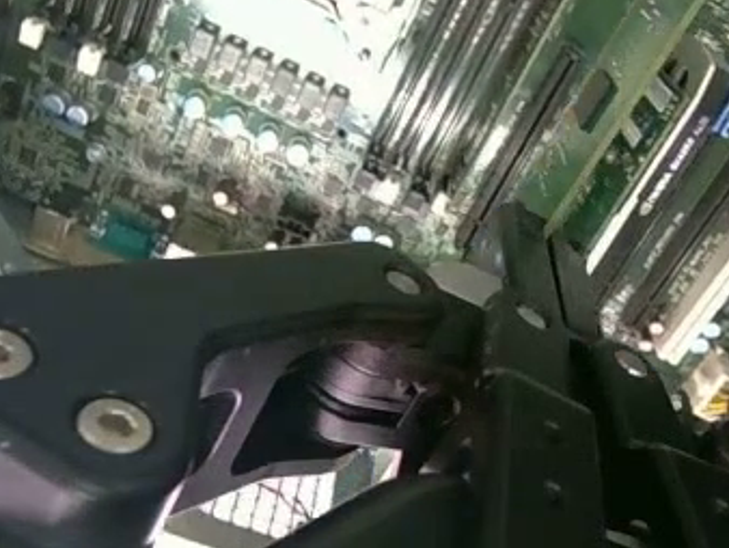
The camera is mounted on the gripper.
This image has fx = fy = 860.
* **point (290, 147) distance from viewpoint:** 33.5 cm
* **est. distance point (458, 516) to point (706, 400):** 30.2 cm
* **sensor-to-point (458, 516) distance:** 8.5 cm
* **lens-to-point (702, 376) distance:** 36.1 cm
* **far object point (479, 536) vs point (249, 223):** Point (249, 223)
